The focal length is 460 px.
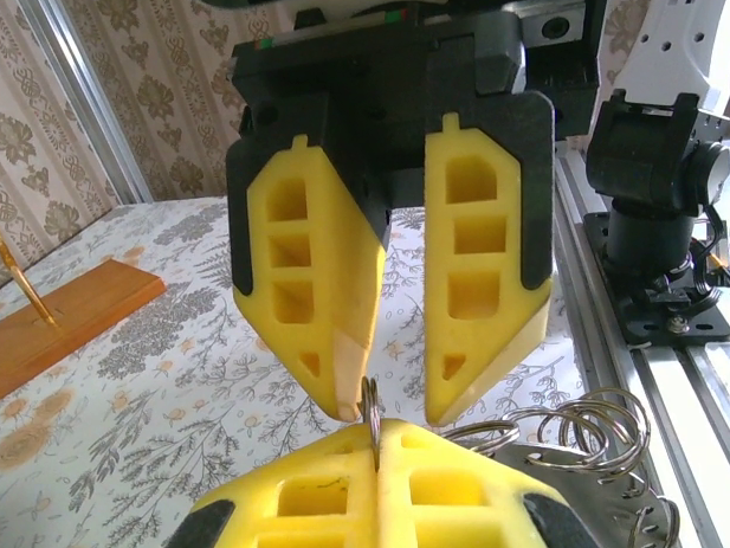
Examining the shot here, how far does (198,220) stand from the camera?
696mm

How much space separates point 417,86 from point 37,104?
31.59 inches

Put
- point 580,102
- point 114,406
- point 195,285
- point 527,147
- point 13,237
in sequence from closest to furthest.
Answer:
point 527,147, point 580,102, point 114,406, point 195,285, point 13,237

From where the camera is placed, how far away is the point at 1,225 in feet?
2.11

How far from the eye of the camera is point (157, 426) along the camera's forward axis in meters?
0.36

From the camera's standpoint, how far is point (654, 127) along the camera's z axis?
12.45 inches

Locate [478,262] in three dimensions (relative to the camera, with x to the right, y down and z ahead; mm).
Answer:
(23, -2, 94)

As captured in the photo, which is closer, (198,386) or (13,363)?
(198,386)

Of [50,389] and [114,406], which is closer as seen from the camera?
[114,406]

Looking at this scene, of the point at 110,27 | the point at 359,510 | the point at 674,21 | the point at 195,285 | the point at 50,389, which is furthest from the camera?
the point at 110,27

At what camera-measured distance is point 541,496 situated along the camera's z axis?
0.205 ft

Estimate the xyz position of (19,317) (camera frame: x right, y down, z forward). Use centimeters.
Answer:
(-38.2, 4.8, 50.8)

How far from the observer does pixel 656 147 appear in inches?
12.43

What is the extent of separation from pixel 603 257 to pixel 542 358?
134 millimetres

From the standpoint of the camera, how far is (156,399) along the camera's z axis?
38.6cm

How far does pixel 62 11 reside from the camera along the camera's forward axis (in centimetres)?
69.9

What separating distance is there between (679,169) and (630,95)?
0.06 meters

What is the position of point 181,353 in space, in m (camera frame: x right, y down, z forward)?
(-0.172, 0.075, 0.433)

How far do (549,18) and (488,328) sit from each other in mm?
73

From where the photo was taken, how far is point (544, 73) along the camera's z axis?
0.399 feet

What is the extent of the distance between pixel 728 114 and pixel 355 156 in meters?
0.67

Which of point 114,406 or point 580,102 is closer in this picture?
point 580,102

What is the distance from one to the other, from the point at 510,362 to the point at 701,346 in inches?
12.47
